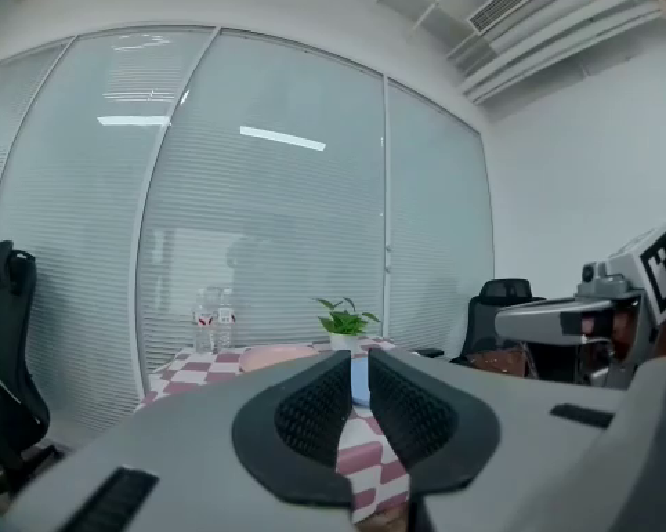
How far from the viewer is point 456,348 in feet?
4.038

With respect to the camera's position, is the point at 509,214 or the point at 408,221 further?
the point at 509,214

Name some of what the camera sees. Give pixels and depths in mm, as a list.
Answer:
- pink plate [282, 354]: 692 mm

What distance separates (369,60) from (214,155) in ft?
3.991

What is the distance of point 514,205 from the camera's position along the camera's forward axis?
1335 mm

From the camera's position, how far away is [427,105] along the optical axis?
1.193 meters

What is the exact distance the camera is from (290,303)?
866 millimetres

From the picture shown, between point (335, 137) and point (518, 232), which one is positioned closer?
point (335, 137)

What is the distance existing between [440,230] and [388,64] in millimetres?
1280

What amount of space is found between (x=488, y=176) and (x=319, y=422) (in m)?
2.113

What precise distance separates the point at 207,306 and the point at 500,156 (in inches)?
95.50

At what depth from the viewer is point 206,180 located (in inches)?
28.97

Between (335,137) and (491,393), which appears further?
(335,137)

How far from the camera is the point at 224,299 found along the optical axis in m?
0.720

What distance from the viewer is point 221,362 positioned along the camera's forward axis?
1.991ft

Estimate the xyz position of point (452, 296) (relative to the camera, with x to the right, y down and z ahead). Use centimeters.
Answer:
(76.8, 20.7, 120.7)

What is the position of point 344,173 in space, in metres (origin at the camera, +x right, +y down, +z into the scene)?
(0.050, -0.448, 0.946)

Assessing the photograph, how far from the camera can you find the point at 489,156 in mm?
1463
